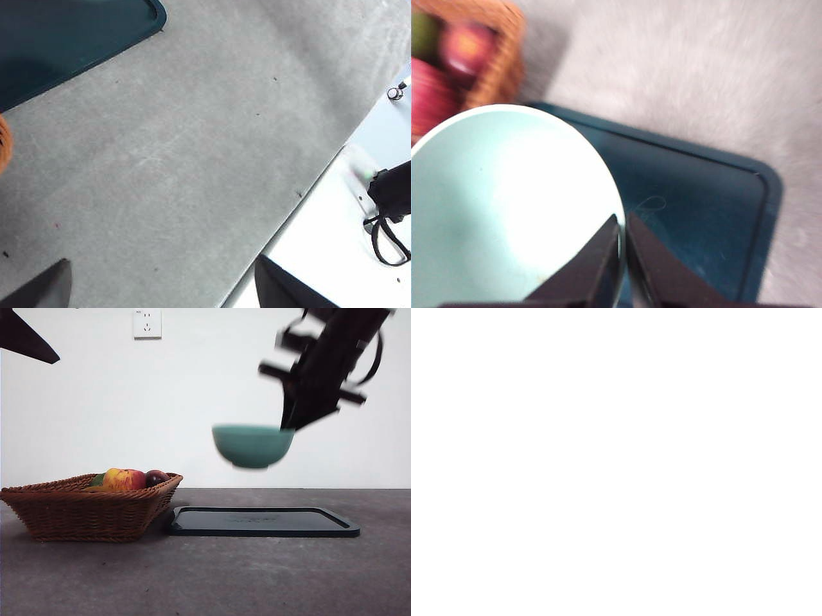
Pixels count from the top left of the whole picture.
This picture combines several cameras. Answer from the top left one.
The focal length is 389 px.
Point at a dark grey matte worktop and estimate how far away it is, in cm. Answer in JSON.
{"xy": [166, 164], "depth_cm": 38.6}
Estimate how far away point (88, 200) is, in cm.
33.5
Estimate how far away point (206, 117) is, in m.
0.435
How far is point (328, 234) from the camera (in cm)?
45.1
